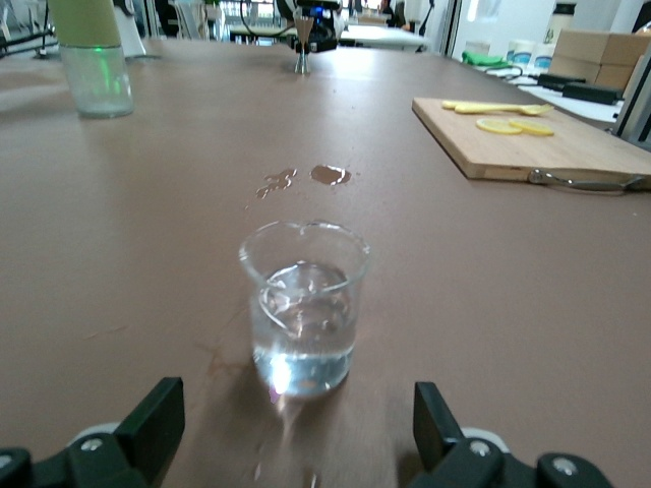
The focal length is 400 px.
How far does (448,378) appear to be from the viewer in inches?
6.92

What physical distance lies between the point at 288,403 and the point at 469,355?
0.294 ft

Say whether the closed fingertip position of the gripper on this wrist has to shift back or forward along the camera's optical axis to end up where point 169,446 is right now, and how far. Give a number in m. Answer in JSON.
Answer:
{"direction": "back", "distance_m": 0.028}

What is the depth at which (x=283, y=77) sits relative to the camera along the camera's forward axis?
33.80 inches

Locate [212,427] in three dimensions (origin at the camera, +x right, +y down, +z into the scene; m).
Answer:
(-0.044, 0.070, 0.149)

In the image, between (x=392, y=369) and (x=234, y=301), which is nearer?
(x=392, y=369)

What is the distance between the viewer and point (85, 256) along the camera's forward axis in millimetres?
242

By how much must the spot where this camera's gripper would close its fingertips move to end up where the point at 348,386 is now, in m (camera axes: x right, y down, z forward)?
(0.019, 0.001, 0.006)

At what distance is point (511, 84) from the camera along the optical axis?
97.3 cm

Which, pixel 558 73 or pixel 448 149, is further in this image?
pixel 558 73

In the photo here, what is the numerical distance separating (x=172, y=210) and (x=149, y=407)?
0.203m

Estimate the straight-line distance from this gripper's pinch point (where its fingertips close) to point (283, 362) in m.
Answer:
0.014

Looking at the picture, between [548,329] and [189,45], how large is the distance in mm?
1499

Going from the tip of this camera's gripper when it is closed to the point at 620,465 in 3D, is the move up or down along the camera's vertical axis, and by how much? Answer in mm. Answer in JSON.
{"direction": "down", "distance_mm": 22}

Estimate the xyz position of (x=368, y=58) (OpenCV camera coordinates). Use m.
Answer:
(0.134, -0.621, 1.298)

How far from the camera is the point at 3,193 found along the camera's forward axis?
0.311 metres

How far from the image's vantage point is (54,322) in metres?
0.192

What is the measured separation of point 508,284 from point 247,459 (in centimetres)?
18.1

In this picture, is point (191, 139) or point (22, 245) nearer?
point (22, 245)

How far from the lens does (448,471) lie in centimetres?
9.2

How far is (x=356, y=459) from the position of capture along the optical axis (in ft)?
0.467

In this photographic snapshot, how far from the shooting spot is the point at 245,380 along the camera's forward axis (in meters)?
0.169

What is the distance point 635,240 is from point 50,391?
1.253ft

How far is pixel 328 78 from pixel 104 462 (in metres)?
0.892

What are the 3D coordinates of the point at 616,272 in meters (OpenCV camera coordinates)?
(0.191, 0.018, 0.258)

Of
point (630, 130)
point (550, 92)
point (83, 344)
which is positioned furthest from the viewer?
point (550, 92)

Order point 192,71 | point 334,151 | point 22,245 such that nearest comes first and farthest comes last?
point 22,245 → point 334,151 → point 192,71
